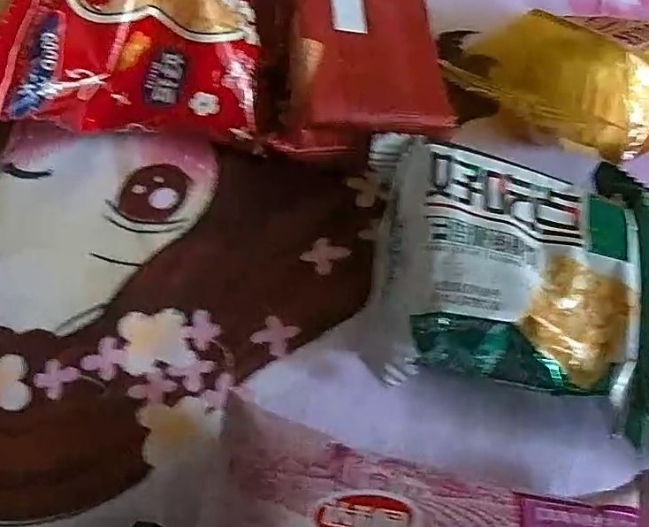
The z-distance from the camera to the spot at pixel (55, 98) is 4 in.
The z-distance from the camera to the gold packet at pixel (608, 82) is 5 in.
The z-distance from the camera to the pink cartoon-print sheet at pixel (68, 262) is 5 in.
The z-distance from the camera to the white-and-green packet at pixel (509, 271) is 4 in.
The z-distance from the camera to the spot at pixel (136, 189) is 6 in.
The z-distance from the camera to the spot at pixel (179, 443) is 5 in.
